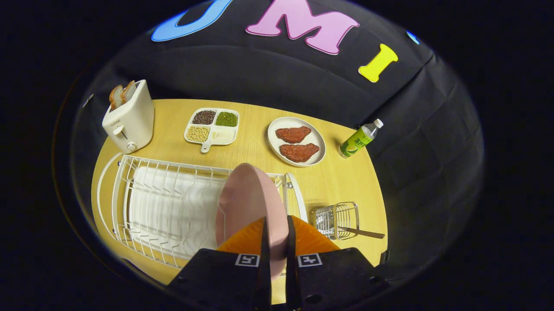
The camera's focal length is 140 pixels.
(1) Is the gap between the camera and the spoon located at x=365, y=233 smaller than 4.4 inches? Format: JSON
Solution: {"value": false}
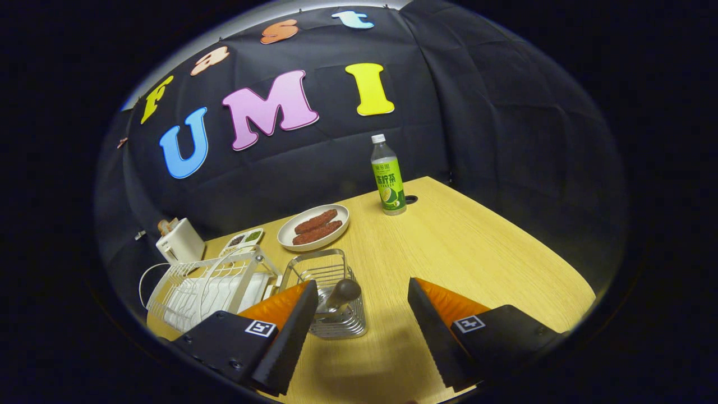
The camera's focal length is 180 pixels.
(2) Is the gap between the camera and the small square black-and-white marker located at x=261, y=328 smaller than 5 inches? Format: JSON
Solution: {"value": true}
